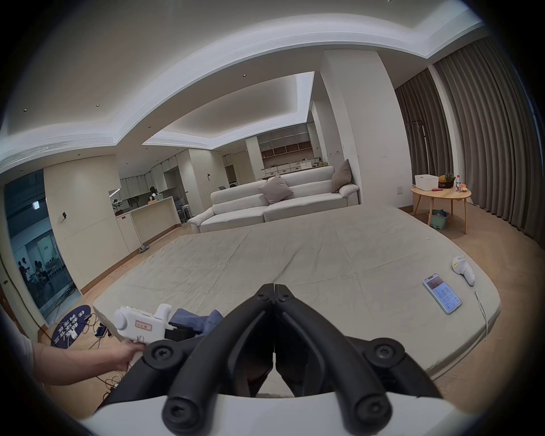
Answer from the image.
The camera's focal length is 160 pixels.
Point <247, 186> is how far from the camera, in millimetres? It's roughly 2865 mm from the lens.
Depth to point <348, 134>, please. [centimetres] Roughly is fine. Around 172 cm.
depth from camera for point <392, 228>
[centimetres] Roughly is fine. 67 cm.
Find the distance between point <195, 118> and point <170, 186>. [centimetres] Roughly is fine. Roughly 323 cm.
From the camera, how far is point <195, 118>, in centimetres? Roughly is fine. Estimated at 321 cm.
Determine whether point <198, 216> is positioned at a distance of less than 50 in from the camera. no
